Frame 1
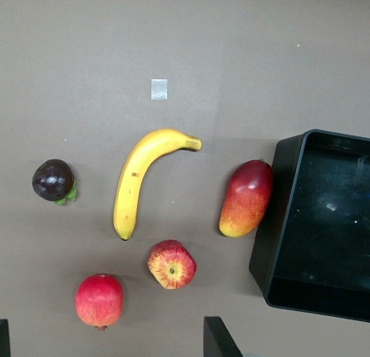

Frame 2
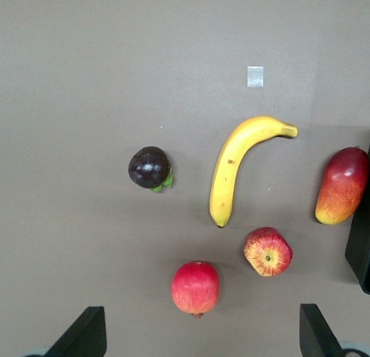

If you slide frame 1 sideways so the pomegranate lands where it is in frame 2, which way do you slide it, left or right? right
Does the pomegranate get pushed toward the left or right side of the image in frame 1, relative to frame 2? left
